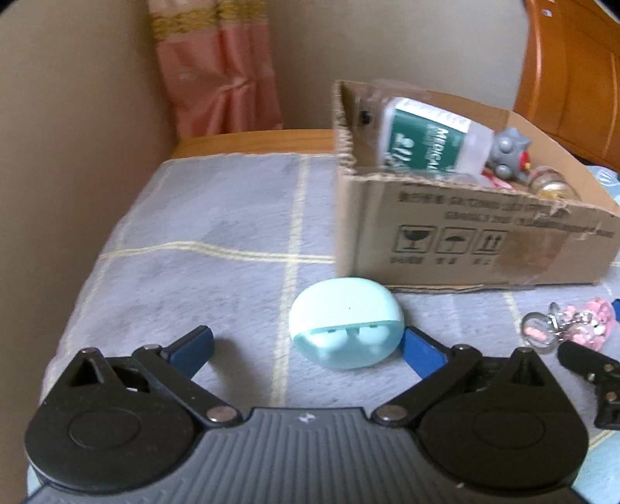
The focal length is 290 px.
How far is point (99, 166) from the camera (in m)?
0.377
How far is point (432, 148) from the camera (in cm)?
18.8
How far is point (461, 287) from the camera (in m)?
0.168
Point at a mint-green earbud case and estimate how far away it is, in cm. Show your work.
Location: (346, 323)
Endpoints: (289, 324), (404, 324)
Apparent span = 404 − 289 = 115 px
True span ≈ 5.6 cm
Depth = focal length × true span / apparent span = 290 × 5.6 / 115 = 14.1 cm
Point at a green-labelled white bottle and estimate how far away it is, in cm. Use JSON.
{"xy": [424, 138], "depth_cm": 18.6}
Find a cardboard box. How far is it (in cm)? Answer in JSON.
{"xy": [465, 240], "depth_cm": 14.0}
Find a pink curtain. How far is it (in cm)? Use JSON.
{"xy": [221, 70], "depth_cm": 45.4}
